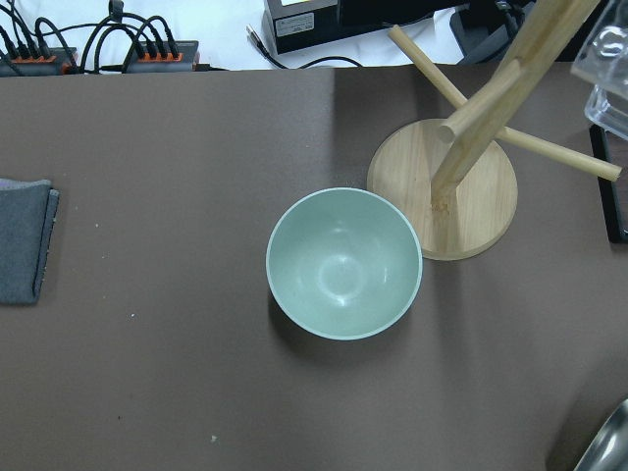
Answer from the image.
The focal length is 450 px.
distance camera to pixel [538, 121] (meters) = 0.485
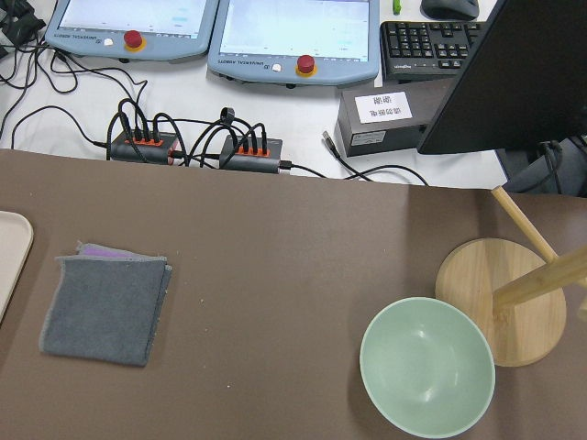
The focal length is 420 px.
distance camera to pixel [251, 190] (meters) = 0.561
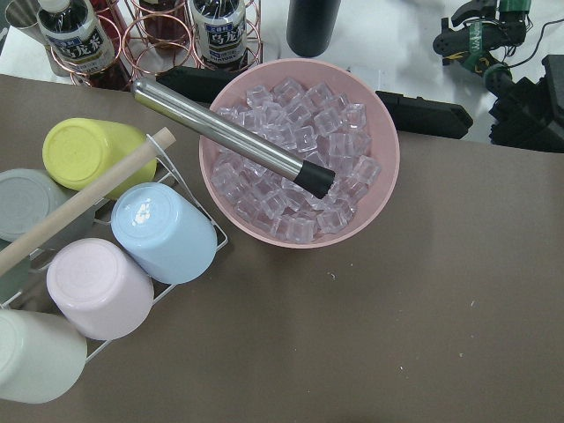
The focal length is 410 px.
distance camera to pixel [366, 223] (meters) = 0.393
